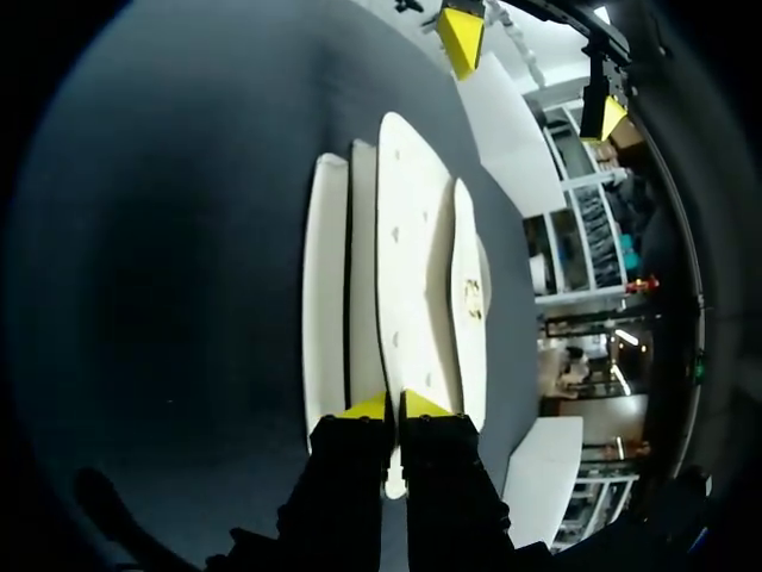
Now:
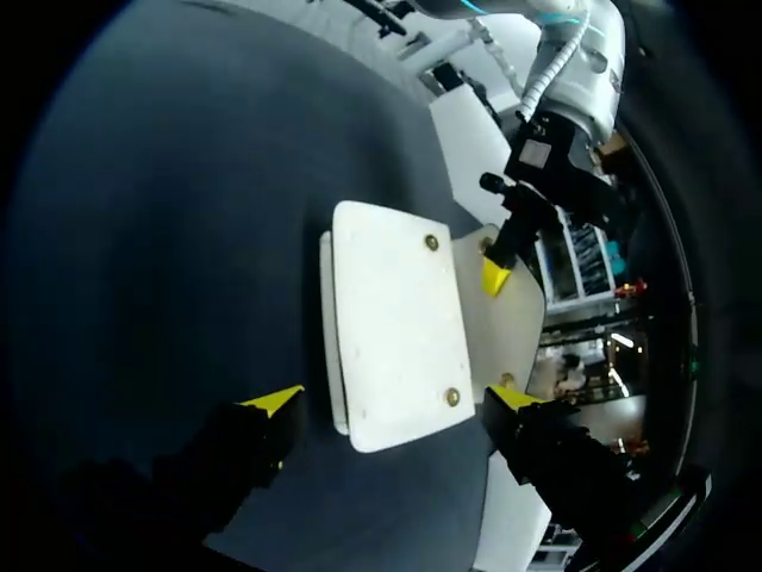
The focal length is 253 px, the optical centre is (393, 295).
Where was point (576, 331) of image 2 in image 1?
[582, 324]
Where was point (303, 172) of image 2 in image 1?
[315, 96]
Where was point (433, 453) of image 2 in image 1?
hidden
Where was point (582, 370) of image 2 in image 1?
[586, 363]
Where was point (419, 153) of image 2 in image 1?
[446, 112]
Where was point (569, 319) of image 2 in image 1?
[575, 312]
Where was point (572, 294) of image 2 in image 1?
[582, 286]
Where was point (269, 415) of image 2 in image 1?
on the gripper
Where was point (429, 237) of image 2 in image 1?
moved
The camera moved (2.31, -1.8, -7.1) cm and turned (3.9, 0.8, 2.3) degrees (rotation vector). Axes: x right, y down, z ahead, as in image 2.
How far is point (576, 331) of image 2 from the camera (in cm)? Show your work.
In image 1: (582, 324)
Lens distortion: too large to triangulate
Depth by eye ≈ 210.4 cm
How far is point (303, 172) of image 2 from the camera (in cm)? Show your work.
In image 1: (315, 96)
Lens distortion: too large to triangulate
Depth by eye ≈ 23.1 cm
